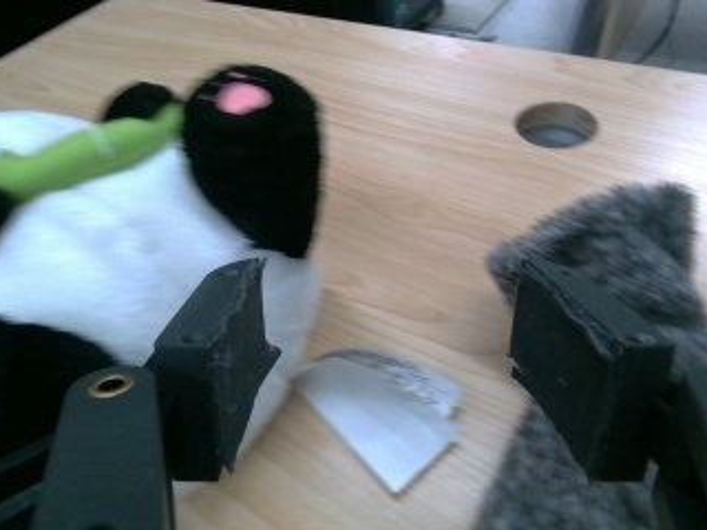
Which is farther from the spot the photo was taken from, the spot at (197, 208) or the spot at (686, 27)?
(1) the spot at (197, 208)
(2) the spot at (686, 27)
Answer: 2
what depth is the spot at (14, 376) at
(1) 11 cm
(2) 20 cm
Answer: 1
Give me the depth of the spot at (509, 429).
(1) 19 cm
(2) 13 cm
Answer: 1
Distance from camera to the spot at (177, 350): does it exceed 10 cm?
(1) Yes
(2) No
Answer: 2
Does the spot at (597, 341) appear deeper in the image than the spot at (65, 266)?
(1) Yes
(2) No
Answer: 2
